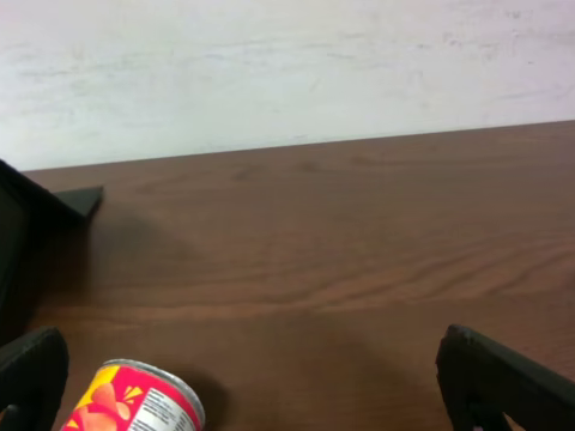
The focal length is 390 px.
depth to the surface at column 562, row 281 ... 0.35 m
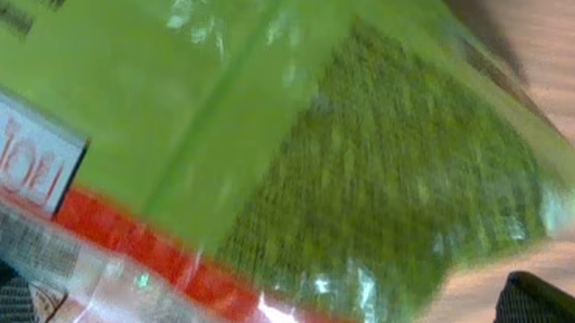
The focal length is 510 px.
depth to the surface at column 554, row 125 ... 0.13 m
